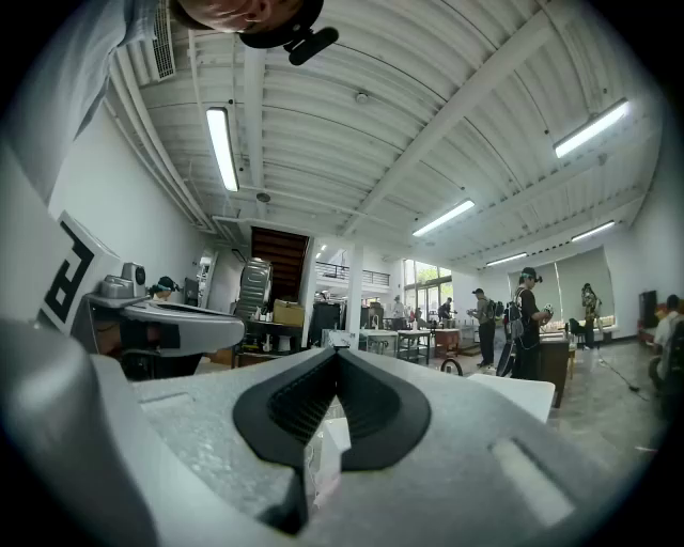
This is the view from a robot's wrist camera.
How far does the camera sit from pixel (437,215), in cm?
Roughly 259.7 centimetres from the viewpoint.

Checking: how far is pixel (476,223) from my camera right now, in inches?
101.5 inches from the camera.

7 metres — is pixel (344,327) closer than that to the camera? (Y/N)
Y

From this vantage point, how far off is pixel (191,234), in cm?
275.2 centimetres from the camera.

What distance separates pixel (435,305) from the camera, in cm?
Approximately 484.9 centimetres.

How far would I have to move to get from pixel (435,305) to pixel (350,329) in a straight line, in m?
My estimate is 3.554 metres.

